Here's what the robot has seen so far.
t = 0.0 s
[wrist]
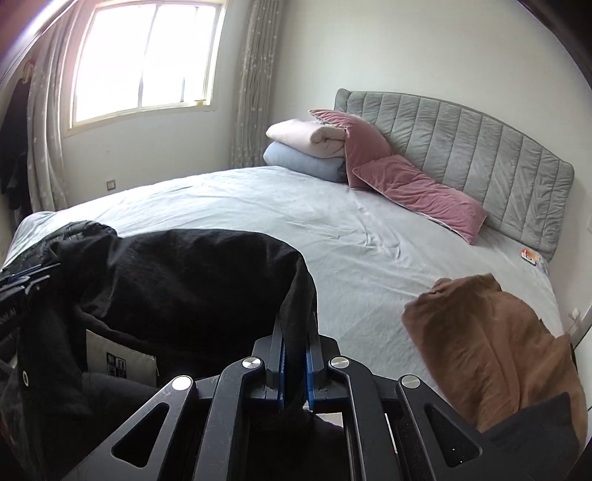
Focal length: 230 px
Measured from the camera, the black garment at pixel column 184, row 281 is 16.4 centimeters away.
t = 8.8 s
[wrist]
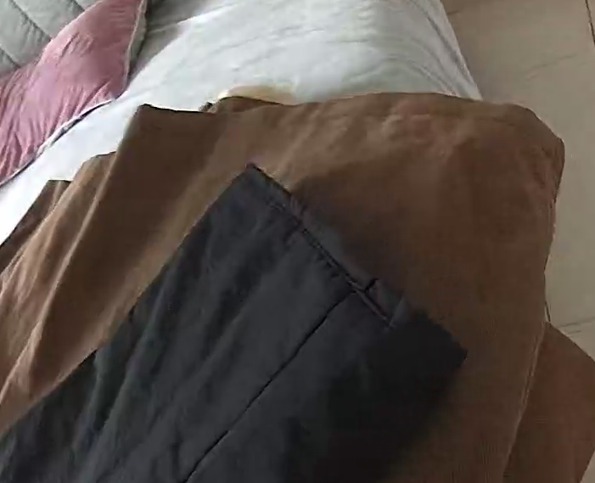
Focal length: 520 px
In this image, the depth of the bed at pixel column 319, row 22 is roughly 57.4 centimeters.
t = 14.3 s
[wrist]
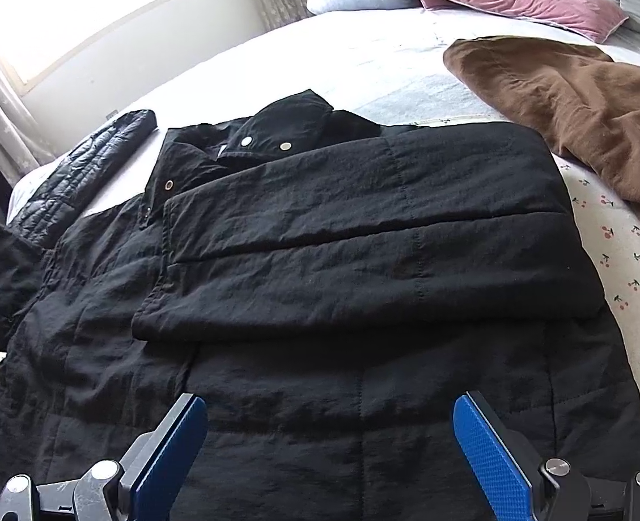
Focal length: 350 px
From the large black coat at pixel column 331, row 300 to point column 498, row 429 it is 13.8 centimeters.
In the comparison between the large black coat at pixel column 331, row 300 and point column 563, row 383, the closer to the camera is point column 563, row 383.
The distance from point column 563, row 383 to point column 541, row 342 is 2.8 centimeters.
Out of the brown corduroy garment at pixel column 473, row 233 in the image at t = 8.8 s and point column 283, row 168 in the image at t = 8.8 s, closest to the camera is the brown corduroy garment at pixel column 473, row 233 in the image at t = 8.8 s.
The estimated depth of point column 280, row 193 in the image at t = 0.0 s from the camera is 83.3 centimeters.
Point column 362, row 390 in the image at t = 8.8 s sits 16.4 centimeters from the camera.
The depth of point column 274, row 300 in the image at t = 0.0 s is 15.4 centimeters.
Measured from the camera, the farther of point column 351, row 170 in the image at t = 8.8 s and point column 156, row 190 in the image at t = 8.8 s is point column 156, row 190 in the image at t = 8.8 s.
